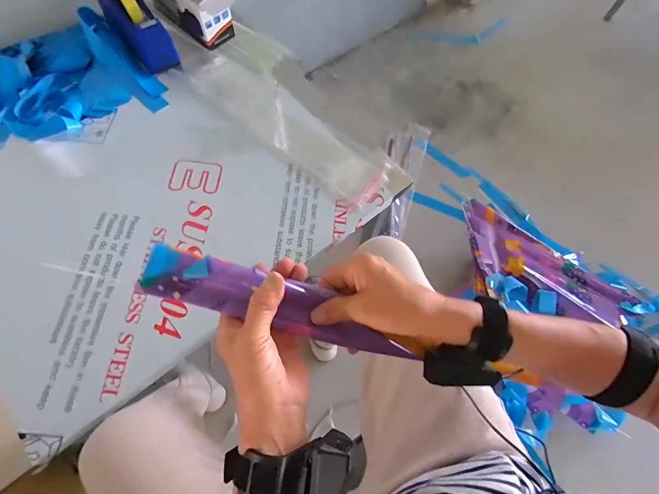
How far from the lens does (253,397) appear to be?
268mm

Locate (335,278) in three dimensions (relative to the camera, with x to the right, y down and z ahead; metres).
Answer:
(0.006, 0.032, 0.336)

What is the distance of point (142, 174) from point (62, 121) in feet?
0.637

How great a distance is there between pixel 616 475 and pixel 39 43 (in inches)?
60.62

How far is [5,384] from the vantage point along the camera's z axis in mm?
479

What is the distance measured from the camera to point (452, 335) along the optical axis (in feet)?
0.985

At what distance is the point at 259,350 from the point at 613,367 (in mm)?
303

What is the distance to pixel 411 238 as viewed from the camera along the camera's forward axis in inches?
57.28

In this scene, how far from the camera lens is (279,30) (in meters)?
1.267

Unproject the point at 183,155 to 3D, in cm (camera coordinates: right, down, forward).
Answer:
(-28.4, -17.8, 65.2)

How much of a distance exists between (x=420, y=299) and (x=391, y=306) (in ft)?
0.087

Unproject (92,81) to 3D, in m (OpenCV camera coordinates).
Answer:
(-0.483, -0.338, 0.685)

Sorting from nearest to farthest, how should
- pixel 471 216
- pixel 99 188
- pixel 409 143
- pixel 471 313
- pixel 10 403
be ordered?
pixel 471 313
pixel 10 403
pixel 99 188
pixel 471 216
pixel 409 143

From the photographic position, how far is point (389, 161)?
672 millimetres

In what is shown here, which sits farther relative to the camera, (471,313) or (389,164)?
(389,164)

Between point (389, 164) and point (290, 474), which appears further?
point (389, 164)

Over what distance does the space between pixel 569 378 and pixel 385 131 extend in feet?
3.614

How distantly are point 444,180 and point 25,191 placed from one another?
43.66 inches

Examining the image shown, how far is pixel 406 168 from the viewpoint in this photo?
1172mm

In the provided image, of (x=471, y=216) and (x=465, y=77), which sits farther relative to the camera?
(x=465, y=77)

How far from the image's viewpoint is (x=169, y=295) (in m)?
0.316

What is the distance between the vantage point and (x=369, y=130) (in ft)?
4.105

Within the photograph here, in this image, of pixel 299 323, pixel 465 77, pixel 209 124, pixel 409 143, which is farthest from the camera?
pixel 465 77
